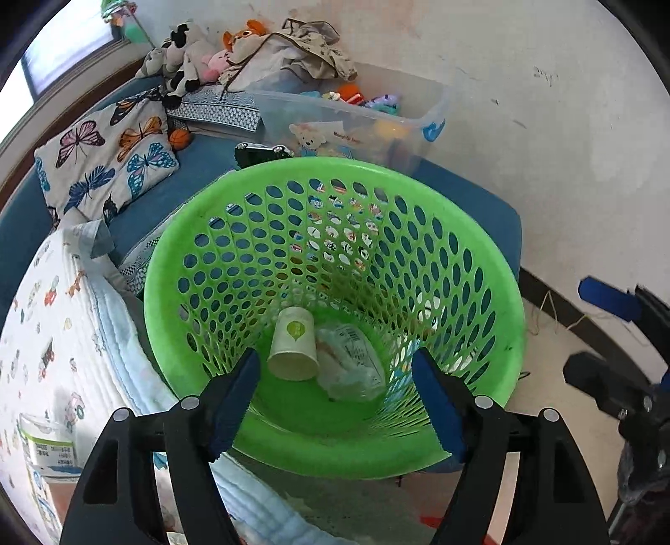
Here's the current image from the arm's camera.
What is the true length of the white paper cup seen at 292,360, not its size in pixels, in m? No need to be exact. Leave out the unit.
0.10
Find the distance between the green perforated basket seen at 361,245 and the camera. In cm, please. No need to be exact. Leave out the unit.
30
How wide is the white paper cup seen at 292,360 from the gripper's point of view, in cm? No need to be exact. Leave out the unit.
6
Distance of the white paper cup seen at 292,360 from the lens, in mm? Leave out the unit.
304
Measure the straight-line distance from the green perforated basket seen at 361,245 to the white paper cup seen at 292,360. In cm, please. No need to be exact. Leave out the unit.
16
